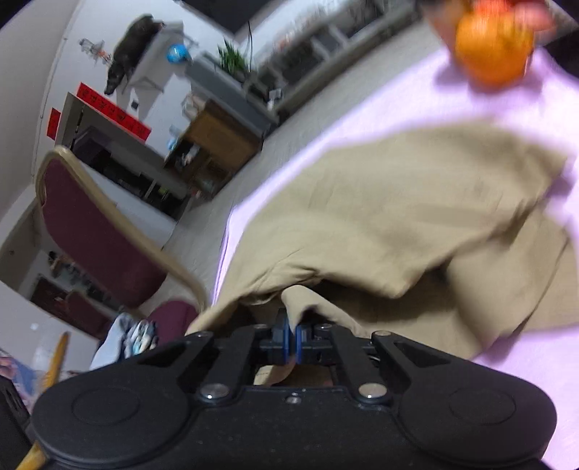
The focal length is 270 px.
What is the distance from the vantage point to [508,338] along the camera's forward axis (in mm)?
146

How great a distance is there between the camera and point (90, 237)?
0.51m

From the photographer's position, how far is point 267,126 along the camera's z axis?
2.18 meters

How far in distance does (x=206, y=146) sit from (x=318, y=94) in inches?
41.44

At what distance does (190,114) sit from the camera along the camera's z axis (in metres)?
1.98

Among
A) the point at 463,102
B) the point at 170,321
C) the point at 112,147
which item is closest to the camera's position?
the point at 463,102

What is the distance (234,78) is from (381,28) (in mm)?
1303

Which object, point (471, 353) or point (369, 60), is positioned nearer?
point (471, 353)

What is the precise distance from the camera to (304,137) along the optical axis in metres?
1.65

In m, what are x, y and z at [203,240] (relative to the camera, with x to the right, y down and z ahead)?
(-0.786, -0.085, 2.204)

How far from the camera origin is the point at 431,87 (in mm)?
345

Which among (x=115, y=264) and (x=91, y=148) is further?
(x=91, y=148)

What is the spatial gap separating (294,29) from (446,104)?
6.626 feet

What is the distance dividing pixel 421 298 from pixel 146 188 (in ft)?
15.57

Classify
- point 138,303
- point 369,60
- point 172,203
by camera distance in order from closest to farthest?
point 138,303, point 369,60, point 172,203

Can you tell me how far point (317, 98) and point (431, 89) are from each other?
5.915 feet

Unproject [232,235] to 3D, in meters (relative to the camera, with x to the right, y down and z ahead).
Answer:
(-0.142, -0.033, 0.601)

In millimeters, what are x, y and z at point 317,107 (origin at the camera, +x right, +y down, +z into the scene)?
(161, -1044, 1771)

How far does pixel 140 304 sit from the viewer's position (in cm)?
64.1

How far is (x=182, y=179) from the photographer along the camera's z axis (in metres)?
2.43

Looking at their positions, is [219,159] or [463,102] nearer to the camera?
[463,102]

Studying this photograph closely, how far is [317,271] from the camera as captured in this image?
0.528 ft

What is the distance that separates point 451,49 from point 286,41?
1923mm
